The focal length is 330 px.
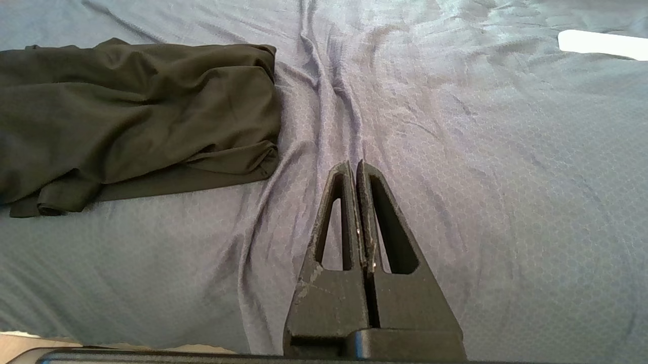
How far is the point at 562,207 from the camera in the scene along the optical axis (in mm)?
281

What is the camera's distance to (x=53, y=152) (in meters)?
0.301

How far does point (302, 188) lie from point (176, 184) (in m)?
0.121

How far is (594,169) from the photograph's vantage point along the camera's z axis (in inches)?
11.82

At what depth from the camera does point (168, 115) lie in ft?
1.039

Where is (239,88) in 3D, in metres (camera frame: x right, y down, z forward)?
(-0.085, -0.094, 0.320)

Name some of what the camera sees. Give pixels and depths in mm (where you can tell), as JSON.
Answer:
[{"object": "garment", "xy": [131, 117], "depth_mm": 306}, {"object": "bed", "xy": [505, 202]}]

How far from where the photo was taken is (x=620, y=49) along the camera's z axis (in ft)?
1.302

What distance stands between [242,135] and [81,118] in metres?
0.152

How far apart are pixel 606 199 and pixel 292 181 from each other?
27.9cm

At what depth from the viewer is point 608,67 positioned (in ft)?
1.222

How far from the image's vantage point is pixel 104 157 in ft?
0.989

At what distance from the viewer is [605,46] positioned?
402mm

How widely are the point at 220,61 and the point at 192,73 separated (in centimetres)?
3.0

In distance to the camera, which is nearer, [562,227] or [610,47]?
[562,227]

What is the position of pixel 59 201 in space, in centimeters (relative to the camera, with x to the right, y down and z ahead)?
(-23.7, 1.6, 28.9)
